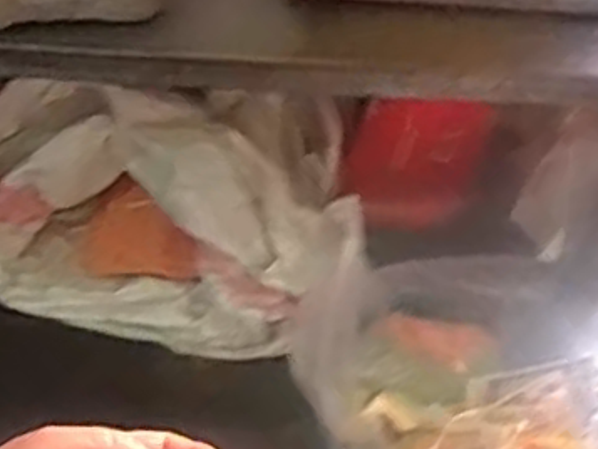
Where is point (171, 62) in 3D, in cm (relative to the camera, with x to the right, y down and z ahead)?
(-12.2, -15.4, 100.8)

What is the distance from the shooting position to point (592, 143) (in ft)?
4.082

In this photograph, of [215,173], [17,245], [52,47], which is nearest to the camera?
[52,47]

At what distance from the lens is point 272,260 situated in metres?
1.286

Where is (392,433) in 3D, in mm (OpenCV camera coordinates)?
(106, 236, 1186)

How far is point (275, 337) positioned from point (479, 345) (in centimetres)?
26.8

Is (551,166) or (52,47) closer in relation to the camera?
(52,47)

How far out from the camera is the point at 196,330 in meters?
1.388

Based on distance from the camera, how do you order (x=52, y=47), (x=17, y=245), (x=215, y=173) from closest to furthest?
(x=52, y=47)
(x=215, y=173)
(x=17, y=245)

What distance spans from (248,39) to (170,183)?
1.131ft

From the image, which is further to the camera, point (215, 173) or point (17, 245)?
point (17, 245)

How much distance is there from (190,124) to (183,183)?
0.081 metres

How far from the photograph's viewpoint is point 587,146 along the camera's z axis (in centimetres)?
125.0

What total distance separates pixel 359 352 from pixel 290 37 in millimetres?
368

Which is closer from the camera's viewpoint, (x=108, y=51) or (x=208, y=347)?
(x=108, y=51)

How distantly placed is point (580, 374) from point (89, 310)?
653mm

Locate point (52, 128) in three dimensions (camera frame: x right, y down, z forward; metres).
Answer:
(-0.322, -0.126, 1.373)

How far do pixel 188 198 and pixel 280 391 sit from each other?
32.9 cm

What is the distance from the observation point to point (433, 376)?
3.856 feet

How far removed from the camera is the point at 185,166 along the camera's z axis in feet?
4.277

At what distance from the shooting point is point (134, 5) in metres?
0.998

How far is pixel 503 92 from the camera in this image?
38.95 inches

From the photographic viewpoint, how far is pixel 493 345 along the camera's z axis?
1.239m
